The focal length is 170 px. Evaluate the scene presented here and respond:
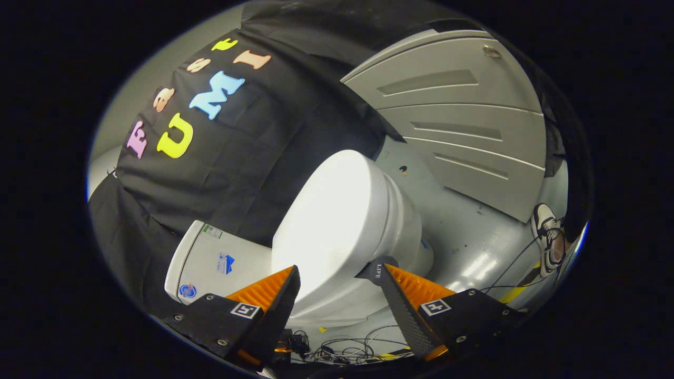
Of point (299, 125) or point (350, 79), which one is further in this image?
point (299, 125)

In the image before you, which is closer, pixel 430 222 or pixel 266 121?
pixel 430 222

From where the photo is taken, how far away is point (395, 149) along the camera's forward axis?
36.41 inches

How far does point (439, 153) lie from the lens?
350 millimetres

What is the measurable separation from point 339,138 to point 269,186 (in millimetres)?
535

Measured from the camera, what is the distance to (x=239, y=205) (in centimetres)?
93.0

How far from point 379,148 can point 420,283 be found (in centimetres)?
107.1

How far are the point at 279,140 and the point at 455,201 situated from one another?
931 millimetres

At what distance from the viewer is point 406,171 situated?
773 millimetres

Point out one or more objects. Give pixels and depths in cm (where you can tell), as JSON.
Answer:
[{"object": "grey floor", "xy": [463, 231], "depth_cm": 43.5}, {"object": "white toilet lid", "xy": [331, 221]}, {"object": "sneaker", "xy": [546, 237]}, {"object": "tank", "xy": [210, 258], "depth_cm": 30.8}]

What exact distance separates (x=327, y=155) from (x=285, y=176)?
11.26 inches

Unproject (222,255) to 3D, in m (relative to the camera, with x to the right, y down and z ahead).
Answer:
(-0.306, 0.174, 0.343)

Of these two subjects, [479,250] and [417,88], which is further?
[479,250]

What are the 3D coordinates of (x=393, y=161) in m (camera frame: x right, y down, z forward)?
(0.280, -0.218, 0.885)

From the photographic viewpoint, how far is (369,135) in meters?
1.057

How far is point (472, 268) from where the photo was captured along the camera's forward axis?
348mm

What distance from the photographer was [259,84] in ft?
2.407

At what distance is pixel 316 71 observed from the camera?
806 mm
